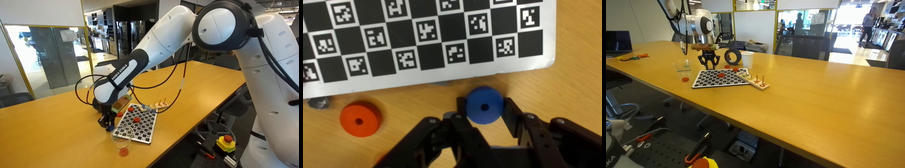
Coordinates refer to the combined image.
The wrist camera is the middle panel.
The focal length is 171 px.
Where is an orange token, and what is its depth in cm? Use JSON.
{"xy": [358, 127], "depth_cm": 16.5}
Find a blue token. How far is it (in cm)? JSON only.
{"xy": [485, 99], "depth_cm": 15.9}
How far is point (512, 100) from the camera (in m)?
0.157
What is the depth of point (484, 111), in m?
0.162
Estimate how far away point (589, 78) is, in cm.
17.0
